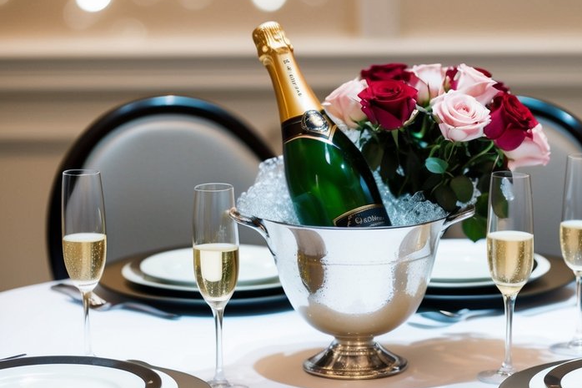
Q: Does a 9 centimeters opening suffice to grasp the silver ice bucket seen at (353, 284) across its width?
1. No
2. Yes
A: 1
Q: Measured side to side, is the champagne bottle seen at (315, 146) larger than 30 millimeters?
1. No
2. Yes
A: 2
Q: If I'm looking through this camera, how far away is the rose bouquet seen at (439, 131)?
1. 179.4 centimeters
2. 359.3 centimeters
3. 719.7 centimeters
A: 1
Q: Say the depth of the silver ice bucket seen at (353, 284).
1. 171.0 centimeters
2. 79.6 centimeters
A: 1
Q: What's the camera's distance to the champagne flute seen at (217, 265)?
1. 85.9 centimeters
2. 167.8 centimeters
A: 2
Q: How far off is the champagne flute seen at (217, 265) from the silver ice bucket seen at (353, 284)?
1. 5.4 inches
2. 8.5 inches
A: 1
